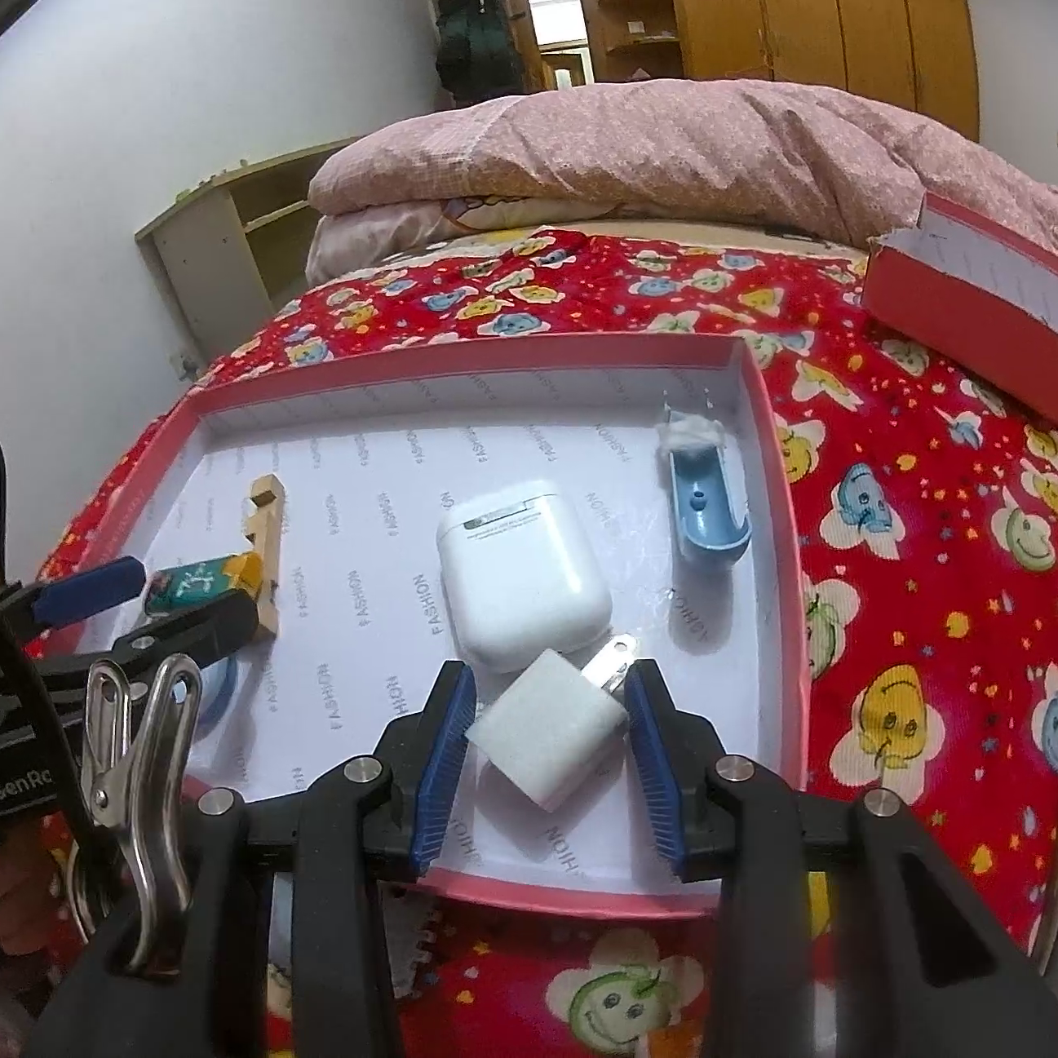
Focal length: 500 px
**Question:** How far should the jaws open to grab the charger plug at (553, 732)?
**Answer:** Maybe 26 mm.

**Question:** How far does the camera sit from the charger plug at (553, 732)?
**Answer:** It's roughly 104 mm from the lens.

